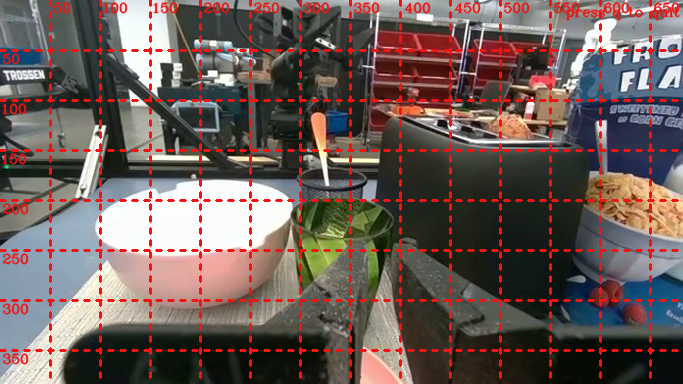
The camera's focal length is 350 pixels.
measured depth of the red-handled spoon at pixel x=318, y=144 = 480 mm
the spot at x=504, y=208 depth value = 276 mm
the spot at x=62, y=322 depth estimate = 313 mm
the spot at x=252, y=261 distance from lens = 300 mm
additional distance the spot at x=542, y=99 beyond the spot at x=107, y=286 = 2723 mm
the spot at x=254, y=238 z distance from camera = 296 mm
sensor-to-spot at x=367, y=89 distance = 3566 mm
